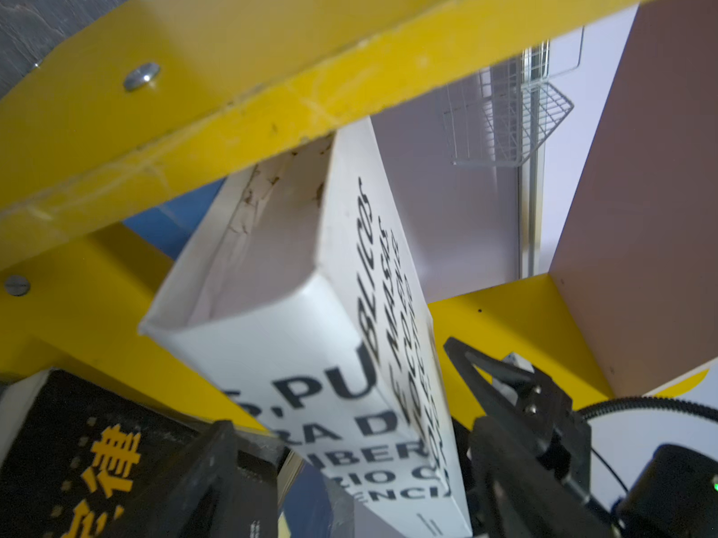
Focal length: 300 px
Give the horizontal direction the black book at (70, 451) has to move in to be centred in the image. right
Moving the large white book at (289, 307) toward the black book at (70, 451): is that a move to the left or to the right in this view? left
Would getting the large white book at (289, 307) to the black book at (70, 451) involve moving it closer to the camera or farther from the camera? farther
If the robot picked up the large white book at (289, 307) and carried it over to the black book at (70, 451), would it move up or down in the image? down
